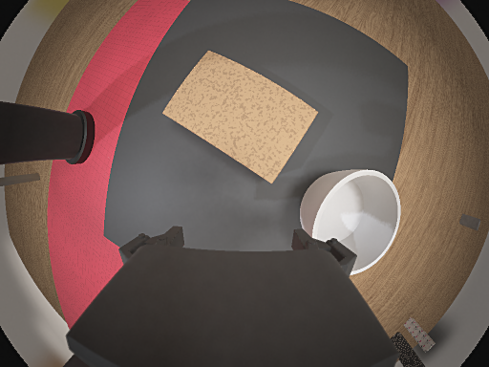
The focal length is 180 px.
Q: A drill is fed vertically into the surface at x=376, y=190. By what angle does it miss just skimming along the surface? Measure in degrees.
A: 5
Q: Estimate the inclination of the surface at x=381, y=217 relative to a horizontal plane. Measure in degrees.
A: 86
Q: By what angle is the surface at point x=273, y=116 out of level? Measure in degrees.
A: 0
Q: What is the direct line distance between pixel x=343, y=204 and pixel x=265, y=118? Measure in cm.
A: 13.7
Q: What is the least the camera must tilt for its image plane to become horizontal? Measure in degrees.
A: 7
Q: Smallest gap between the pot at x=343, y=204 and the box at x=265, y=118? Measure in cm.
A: 4.0
